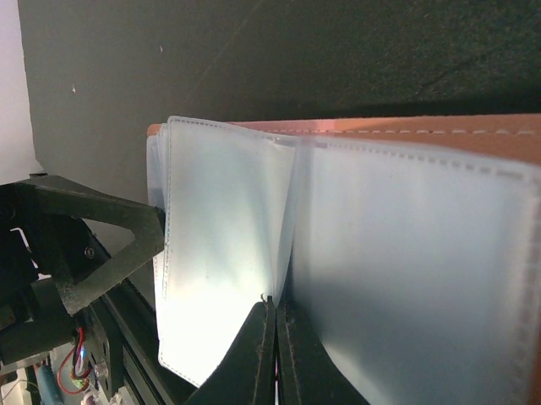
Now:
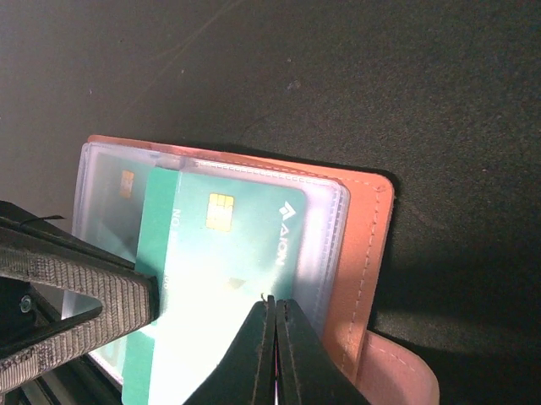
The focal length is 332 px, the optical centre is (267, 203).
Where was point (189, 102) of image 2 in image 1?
[308, 47]
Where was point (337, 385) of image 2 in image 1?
on the gripper
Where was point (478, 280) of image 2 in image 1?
out of view
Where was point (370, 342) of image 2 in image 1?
out of view
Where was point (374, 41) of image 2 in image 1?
out of view
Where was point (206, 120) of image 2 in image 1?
[341, 75]
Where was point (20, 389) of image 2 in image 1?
[124, 366]
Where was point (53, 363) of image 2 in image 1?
moved
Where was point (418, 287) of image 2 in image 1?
out of view
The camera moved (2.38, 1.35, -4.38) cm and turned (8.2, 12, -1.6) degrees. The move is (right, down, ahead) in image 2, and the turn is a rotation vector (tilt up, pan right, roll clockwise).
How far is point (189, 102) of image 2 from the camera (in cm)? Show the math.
Match in image 1: (308, 47)
Lens distortion: small
Corrected for the turn = (308, 47) rotated by (-8.2, -12, 1.6) degrees = (241, 103)
Shift in x = 241 - 189 = 52 px
Pixels from centre = 241 - 267 = -26 px
Depth = (focal length × move right - pixels from centre × move ahead) / shift = (332 × 2.38 - (-26) × (-4.38)) / 52 = (790.16 - 113.88) / 52 = 676.28 / 52 = 13.0 cm
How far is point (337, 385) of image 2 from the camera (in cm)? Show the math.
Match in image 1: it moves with the camera, so can't triangulate
Depth ≈ 5.2 cm
